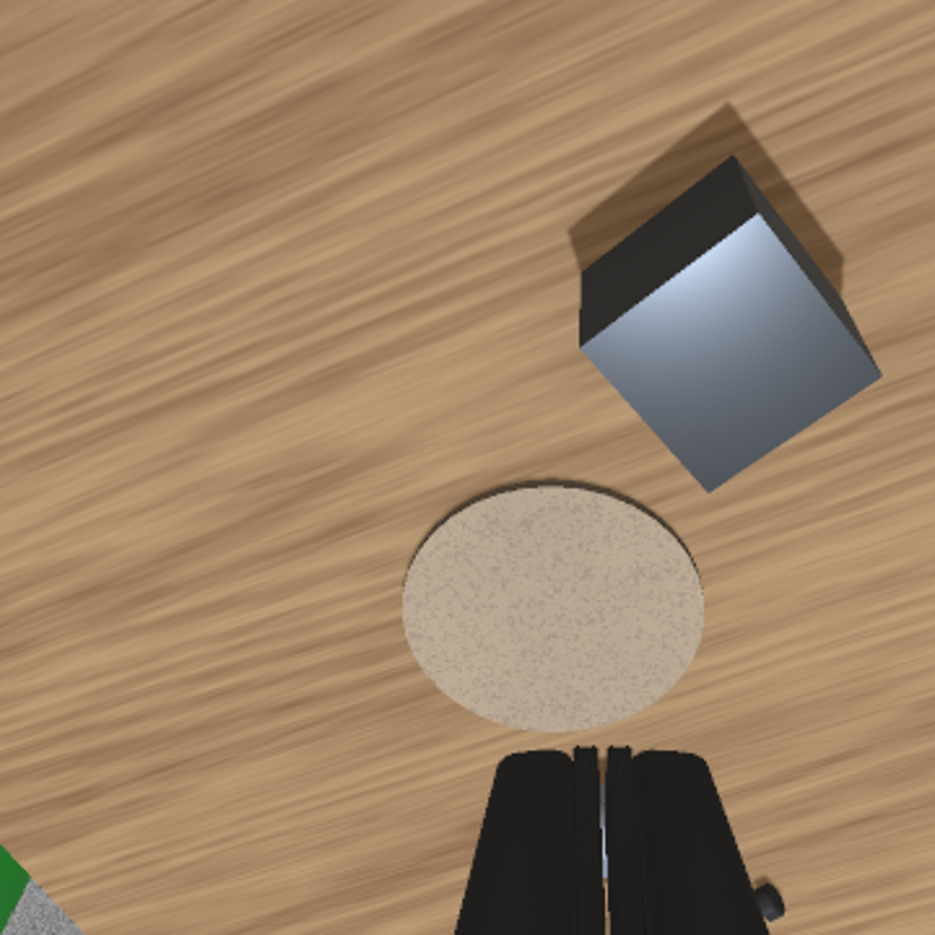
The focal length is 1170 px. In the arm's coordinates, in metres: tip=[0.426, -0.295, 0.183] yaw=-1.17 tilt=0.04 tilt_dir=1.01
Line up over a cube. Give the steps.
Cube: at (720, 328)
Going straight down, the gripper lands at: (591, 159)
Error right in the picture ≈ 0.028 m
Error up in the picture ≈ -0.024 m
Picture right, in the arm's axes = (cos(yaw), sin(yaw)) = (cos(-1.17), sin(-1.17)) = (0.390, -0.921)
Picture up, in the arm's axes = (-sin(yaw), cos(yaw)) = (0.921, 0.390)
Move = error right × picture right + error up × picture up = 0.028 × (0.390, -0.921) + (-0.024) × (0.921, 0.390) = (-0.011, -0.035) m
Target = tip + move = (0.426, -0.295) + (-0.011, -0.035) = (0.415, -0.330) m
Length of the move = √((-0.011)² + (-0.035)²) = 0.037 m
Lined up before the move (within 0.02 m)? 0.037 ≥ 0.02, so no
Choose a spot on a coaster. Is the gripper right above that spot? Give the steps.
Coaster: at (554, 606)
Going straight down, the gripper lands at: (591, 159)
Error right in the picture ≈ -0.007 m
Error up in the picture ≈ -0.127 m
Picture right, in the arm's axes = (cos(yaw), sin(yaw)) = (cos(-1.17), sin(-1.17)) = (0.390, -0.921)
Picture up, in the arm's axes = (-sin(yaw), cos(yaw)) = (0.921, 0.390)
Move = error right × picture right + error up × picture up = -0.007 × (0.390, -0.921) + (-0.127) × (0.921, 0.390) = (-0.120, -0.043) m
Target = tip + move = (0.426, -0.295) + (-0.120, -0.043) = (0.306, -0.338) m
Length of the move = √((-0.120)² + (-0.043)²) = 0.127 m
Lined up (within 0.02 m)? 0.127 ≥ 0.02, so no
